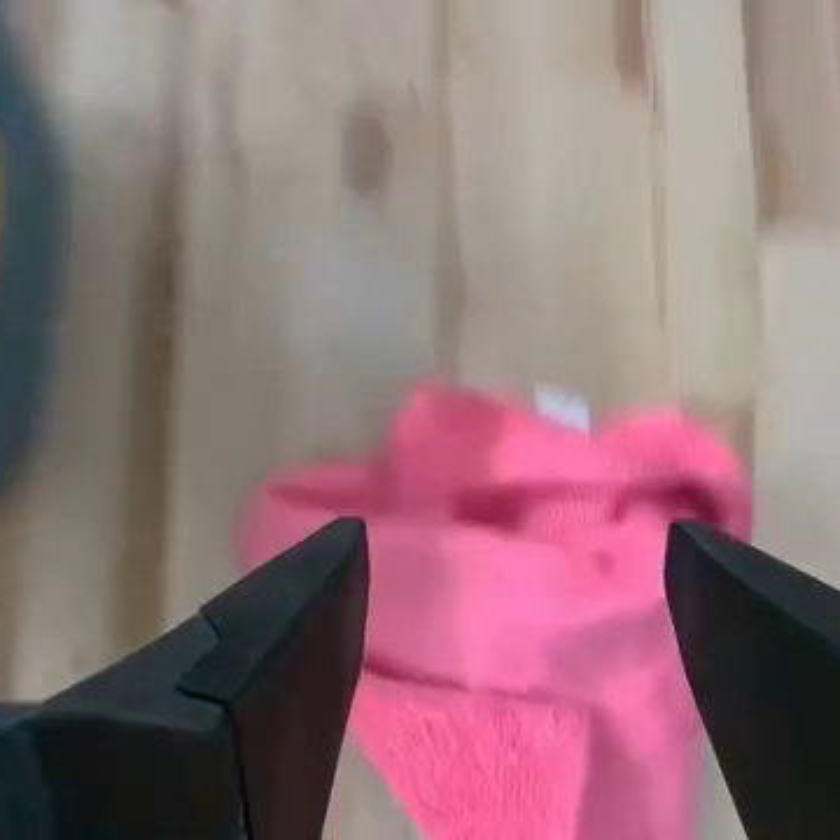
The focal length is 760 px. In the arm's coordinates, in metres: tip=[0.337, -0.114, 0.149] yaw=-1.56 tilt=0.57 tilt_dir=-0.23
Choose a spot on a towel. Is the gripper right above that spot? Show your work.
Towel: pixel (488, 640)
Going straight down, the gripper lands at: (436, 570)
Offset right in the picture ≈ 0.015 m
Offset up in the picture ≈ -0.019 m
Picture right, in the arm's axes = (cos(yaw), sin(yaw)) = (cos(-1.56), sin(-1.56)) = (0.011, -1.000)
Picture up, in the arm's axes = (-sin(yaw), cos(yaw)) = (1.000, 0.011)
Move = offset right × picture right + offset up × picture up = 0.015 × (0.011, -1.000) + (-0.019) × (1.000, 0.011) = (-0.019, -0.015) m
Target = tip + move = (0.337, -0.114) + (-0.019, -0.015) = (0.318, -0.129) m
Length of the move = √((-0.019)² + (-0.015)²) = 0.024 m
Lined up (within 0.02 m)? 0.024 ≥ 0.02, so no
